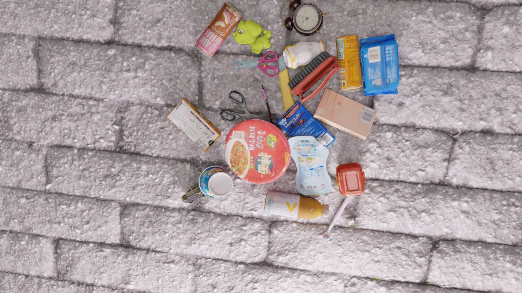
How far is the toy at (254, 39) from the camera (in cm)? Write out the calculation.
Opposite edges: (237, 26), (270, 46)
True size ~ 10.6 cm
Apparent size = sqrt((270 - 237)**2 + (46 - 26)**2) = 39 px
Focal length ~ 370 px
Depth = focal length * true size / apparent size = 370 * 10.6 / 39 = 100.6 cm
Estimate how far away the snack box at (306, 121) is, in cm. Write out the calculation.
Opposite edges: (289, 109), (327, 147)
True size ~ 15.4 cm
Apparent size = sqrt((327 - 289)**2 + (147 - 109)**2) = 54 px
Depth = focal length * true size / apparent size = 370 * 15.4 / 54 = 105.5 cm
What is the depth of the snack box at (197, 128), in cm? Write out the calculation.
Opposite edges: (175, 106), (213, 142)
True size ~ 15.6 cm
Apparent size = sqrt((213 - 175)**2 + (142 - 106)**2) = 52 px
Depth = focal length * true size / apparent size = 370 * 15.6 / 52 = 111.0 cm
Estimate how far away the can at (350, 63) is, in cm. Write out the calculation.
Opposite edges: (346, 35), (352, 91)
True size ~ 15.1 cm
Apparent size = sqrt((352 - 346)**2 + (91 - 35)**2) = 56 px
Depth = focal length * true size / apparent size = 370 * 15.1 / 56 = 99.8 cm
